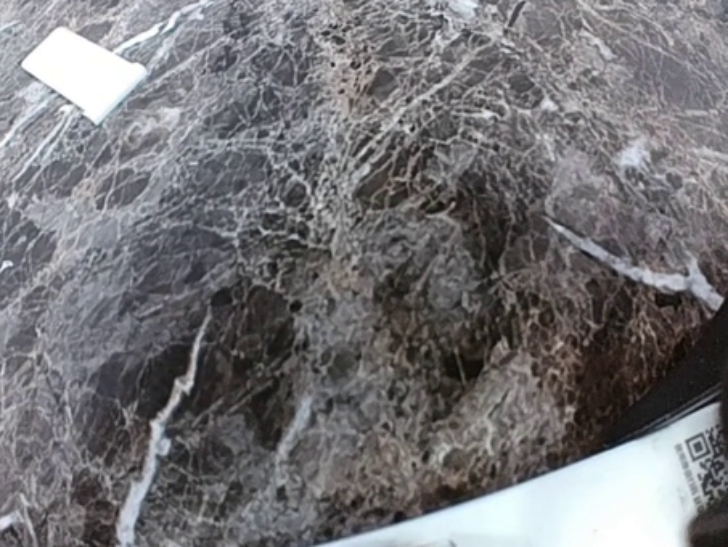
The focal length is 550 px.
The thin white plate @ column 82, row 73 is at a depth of 17.9 cm.
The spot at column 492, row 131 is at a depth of 15.9 cm.
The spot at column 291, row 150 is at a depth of 16.1 cm.
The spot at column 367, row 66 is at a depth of 17.2 cm.
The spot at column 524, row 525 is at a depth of 10.0 cm.
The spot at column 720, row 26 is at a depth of 17.4 cm.
